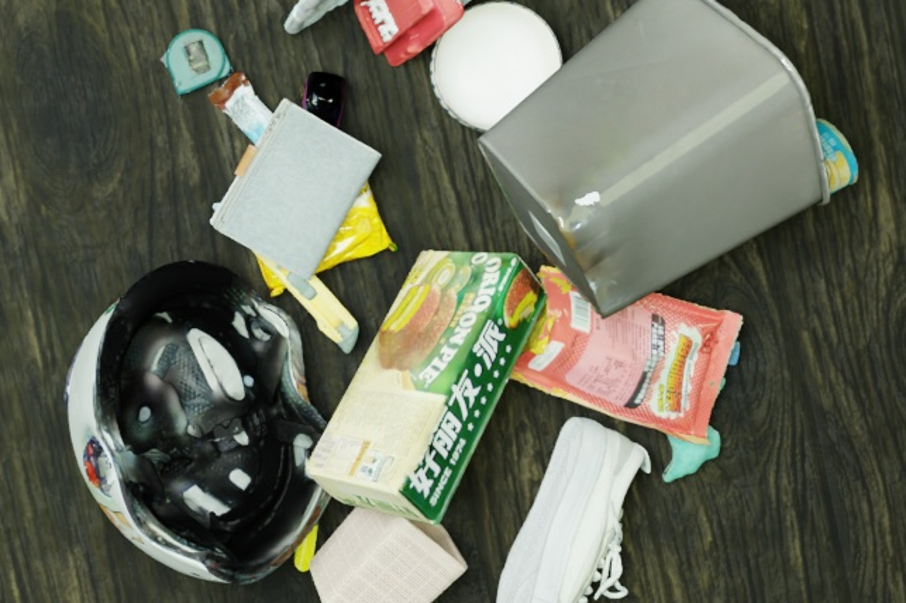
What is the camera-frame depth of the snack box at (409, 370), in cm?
111.1
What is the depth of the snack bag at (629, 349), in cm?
118.3
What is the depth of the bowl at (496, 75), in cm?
116.8
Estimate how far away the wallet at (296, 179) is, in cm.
113.4
